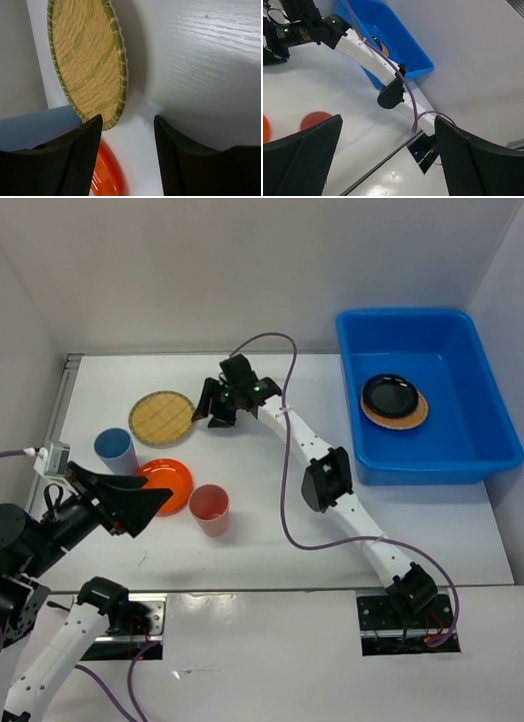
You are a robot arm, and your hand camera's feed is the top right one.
range to point (398, 30) (metres): 0.939
point (459, 172) depth (metres): 0.090
the bin @ (405, 49) z-depth (metres): 0.933
the pink cup @ (314, 120)/point (358, 157) farther from lens: point (358, 157)
deeper object, point (334, 20) vs point (379, 170): point (379, 170)
